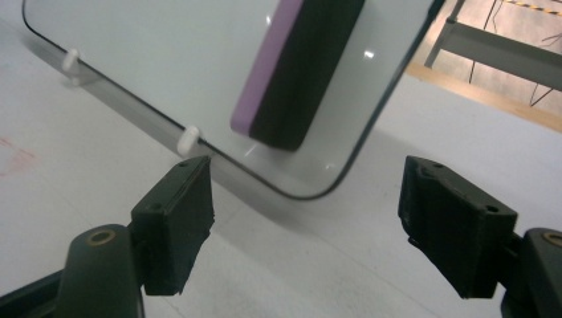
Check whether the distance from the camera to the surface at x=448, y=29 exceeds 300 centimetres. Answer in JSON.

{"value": false}

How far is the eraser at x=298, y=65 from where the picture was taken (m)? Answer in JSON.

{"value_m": 0.154}

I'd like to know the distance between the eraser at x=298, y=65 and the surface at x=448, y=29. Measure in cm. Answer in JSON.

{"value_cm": 164.7}

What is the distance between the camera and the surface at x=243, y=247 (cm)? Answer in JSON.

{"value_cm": 19.1}

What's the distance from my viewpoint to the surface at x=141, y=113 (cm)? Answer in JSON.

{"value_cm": 27.3}

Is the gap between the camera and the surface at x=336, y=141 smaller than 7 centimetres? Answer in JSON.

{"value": false}

